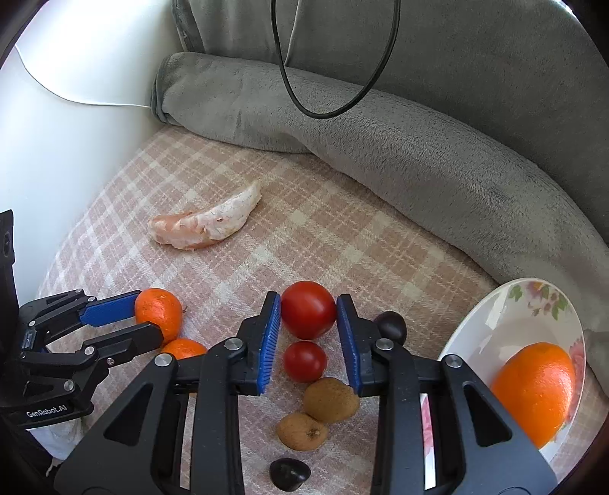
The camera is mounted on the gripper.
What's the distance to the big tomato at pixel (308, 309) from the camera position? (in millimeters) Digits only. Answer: 118
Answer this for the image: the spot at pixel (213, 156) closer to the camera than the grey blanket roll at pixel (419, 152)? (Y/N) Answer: N
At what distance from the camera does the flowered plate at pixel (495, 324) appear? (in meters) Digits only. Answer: 0.103
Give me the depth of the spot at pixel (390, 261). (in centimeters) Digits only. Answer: 15.5
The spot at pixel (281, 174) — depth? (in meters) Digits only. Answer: 0.198
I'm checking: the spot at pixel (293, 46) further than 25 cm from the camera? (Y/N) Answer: N
